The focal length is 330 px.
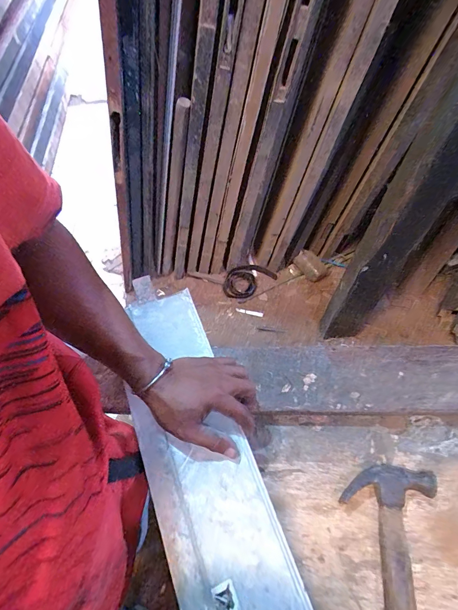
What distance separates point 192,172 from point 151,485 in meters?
0.888

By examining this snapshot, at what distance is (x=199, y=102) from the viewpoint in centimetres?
82.2

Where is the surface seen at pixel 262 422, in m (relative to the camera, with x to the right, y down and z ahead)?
(0.051, 0.179, 0.495)

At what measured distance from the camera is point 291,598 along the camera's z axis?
1.111 feet

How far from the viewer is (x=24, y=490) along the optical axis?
0.215 m

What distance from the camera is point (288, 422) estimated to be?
498 millimetres

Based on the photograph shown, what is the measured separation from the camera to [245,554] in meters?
0.355

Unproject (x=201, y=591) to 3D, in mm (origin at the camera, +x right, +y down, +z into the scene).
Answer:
(-30, 305, 346)

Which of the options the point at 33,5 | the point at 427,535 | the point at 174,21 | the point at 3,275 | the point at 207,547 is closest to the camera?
the point at 3,275

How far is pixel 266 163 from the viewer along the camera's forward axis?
1.044 metres

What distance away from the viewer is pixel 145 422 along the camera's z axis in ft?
1.378

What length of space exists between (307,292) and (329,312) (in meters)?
0.129

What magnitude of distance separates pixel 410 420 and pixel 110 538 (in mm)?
432

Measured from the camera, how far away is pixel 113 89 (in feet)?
2.389

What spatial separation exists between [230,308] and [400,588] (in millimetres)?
1065

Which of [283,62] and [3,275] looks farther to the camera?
[283,62]

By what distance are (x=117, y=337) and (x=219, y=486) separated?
0.212 metres

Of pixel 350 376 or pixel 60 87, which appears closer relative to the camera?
pixel 350 376

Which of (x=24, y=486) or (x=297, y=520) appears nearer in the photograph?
(x=24, y=486)

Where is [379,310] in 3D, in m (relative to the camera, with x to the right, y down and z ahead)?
(0.593, 0.021, 1.281)

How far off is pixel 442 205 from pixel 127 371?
42.51 inches

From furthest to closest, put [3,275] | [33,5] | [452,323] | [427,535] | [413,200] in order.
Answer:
[33,5], [452,323], [413,200], [427,535], [3,275]

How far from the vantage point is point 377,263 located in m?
1.168
